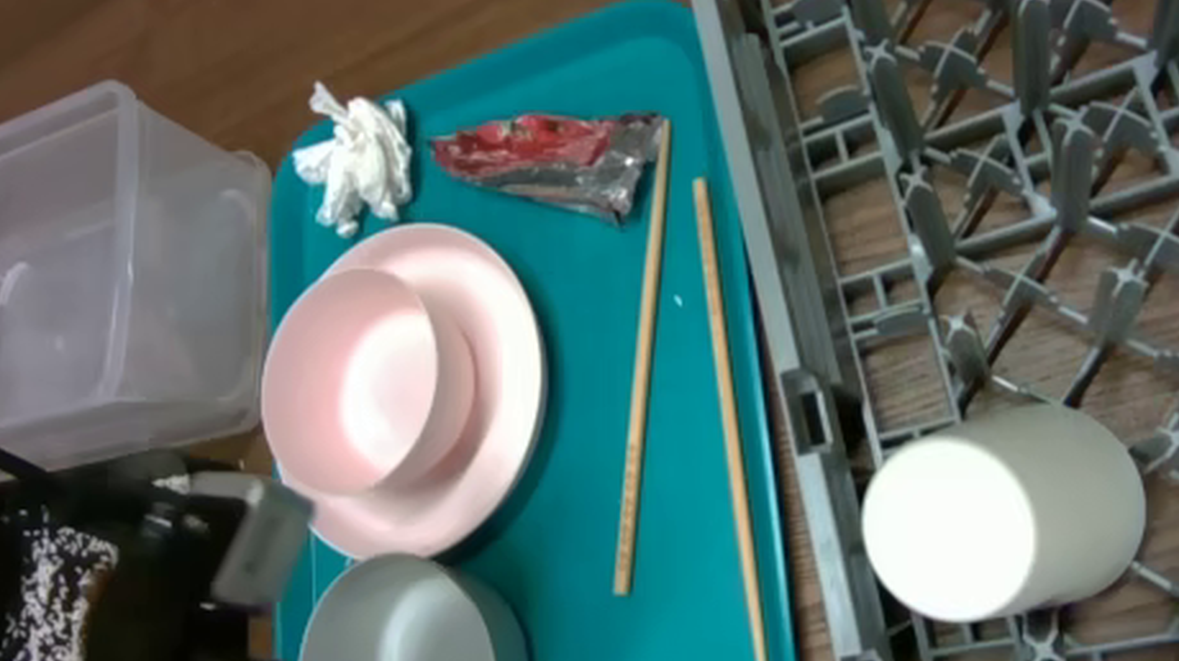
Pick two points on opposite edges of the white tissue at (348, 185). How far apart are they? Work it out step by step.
Real span ~ 7.9 cm
Edge pixels: (338, 234), (368, 101)
Span in the image = sqrt((368 - 338)**2 + (234 - 101)**2) = 136 px
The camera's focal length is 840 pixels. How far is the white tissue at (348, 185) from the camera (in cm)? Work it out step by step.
Distance = focal length * real span / span in the image = 840 * 7.9 / 136 = 48.8 cm
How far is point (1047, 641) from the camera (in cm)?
30.5
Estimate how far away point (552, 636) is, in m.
0.41
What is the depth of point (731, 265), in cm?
40.2
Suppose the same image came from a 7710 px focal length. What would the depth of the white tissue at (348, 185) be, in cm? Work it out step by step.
Distance = focal length * real span / span in the image = 7710 * 7.9 / 136 = 447.9 cm
